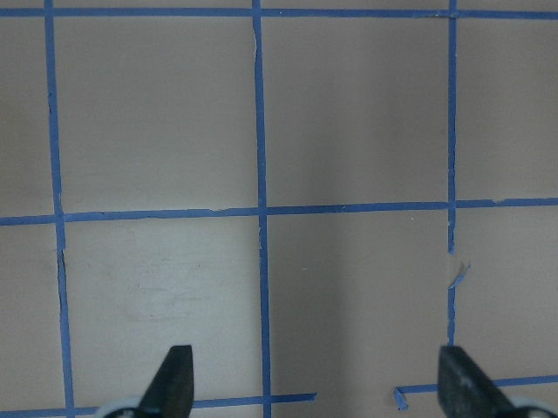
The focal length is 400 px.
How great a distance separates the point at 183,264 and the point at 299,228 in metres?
0.148

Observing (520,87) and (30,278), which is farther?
(520,87)

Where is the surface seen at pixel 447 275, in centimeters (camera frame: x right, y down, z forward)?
(21.3, 8.3, 51.8)

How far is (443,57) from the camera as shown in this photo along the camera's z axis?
50.1 centimetres

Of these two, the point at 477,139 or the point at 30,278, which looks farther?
the point at 477,139

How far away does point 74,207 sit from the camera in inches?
18.79

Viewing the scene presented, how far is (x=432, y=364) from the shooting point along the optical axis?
1.718 ft

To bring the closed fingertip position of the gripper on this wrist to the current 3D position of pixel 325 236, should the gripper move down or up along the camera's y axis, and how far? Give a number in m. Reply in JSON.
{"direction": "up", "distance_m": 0.025}

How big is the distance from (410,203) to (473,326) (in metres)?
0.184

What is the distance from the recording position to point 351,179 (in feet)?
1.645

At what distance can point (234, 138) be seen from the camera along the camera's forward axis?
1.598 feet

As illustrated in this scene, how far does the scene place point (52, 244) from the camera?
47.7 cm

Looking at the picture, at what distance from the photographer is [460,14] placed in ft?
1.640

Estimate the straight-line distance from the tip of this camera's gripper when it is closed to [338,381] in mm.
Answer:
394

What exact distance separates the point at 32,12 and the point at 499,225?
0.620 metres

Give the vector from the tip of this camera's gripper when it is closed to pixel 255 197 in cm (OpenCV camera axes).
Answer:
(-4.4, -7.4, 33.3)

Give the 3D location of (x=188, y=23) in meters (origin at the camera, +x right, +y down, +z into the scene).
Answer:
(-0.109, -0.221, 0.475)

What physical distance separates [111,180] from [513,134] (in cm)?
50.2

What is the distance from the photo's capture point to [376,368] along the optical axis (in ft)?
1.699

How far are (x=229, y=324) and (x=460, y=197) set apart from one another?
0.332 meters

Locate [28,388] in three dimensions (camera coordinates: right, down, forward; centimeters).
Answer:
(-30.5, 21.5, 48.5)

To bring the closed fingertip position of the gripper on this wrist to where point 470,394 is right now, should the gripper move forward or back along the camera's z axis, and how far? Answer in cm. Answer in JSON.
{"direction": "back", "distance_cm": 4.1}

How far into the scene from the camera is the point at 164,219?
1.595 ft

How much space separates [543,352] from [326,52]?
48.3cm
